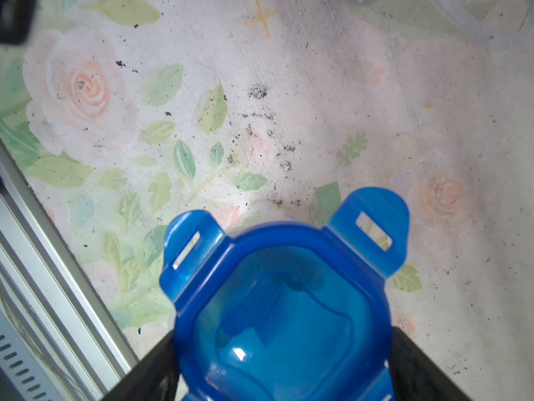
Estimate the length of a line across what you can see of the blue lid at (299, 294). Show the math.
True span ≈ 8.1 cm
Opposite edges: (166, 294), (384, 294)
Apparent span = 384 - 166 = 218 px
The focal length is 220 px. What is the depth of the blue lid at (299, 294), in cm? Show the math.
Depth = focal length · true span / apparent span = 220 · 8.1 / 218 = 8.2 cm
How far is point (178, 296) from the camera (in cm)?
8.3
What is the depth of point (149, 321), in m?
0.251
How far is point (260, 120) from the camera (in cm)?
22.0
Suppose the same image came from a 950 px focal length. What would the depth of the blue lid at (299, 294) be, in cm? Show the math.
Depth = focal length · true span / apparent span = 950 · 8.1 / 218 = 35.3 cm
